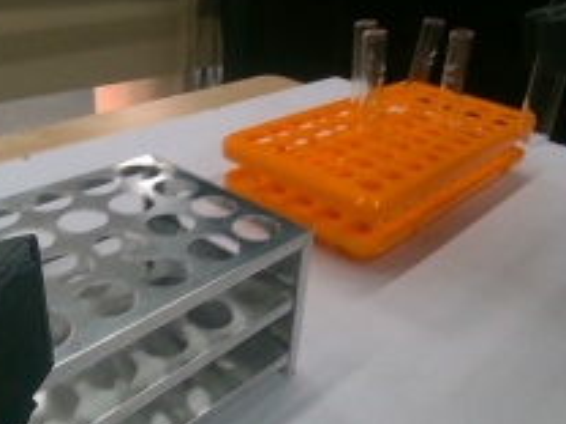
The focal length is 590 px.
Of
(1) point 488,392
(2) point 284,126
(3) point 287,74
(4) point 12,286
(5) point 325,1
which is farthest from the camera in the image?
(3) point 287,74

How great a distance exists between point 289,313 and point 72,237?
0.093 meters

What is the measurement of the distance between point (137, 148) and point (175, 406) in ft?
0.993

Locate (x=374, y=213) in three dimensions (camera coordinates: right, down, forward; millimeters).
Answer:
(49, 1, 321)

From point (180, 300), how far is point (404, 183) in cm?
19.3

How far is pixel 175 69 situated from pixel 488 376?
181.4 cm

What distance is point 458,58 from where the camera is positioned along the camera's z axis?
41.1 centimetres

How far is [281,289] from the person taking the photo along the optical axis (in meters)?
0.242

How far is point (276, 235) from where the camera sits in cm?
23.5

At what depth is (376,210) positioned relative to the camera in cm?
32.0

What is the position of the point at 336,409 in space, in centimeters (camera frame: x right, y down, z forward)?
(2.3, 8.4, 24.9)

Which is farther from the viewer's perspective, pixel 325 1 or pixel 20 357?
pixel 325 1

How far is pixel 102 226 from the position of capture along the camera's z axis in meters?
0.222

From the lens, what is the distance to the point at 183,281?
19.7 centimetres

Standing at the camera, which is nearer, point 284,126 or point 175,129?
point 284,126

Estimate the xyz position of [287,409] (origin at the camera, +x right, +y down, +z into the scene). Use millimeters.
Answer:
(2, 84, 246)

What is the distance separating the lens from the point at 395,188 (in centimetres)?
33.9

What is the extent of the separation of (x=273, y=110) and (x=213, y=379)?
402 millimetres

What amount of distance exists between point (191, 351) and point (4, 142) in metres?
0.395

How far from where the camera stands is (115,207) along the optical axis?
0.237 metres

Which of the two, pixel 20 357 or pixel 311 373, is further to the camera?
pixel 311 373

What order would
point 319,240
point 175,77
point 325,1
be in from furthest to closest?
1. point 175,77
2. point 325,1
3. point 319,240

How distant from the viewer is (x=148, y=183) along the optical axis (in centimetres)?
26.0
